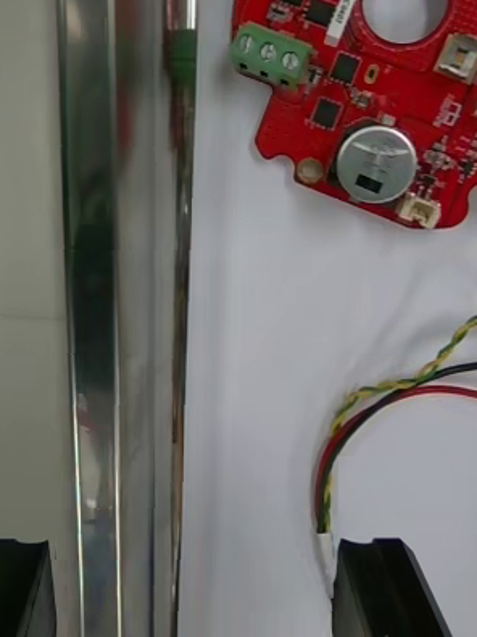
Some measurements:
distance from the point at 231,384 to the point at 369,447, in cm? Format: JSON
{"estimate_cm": 4.2}
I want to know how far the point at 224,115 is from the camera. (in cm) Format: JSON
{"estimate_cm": 14.8}
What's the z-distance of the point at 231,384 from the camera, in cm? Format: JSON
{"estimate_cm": 17.2}
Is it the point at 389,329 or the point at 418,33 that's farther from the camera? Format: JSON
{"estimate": "point at 389,329"}
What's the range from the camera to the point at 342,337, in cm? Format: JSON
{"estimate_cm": 16.8}
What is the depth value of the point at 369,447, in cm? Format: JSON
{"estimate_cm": 17.9}
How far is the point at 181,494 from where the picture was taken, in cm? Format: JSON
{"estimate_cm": 18.4}
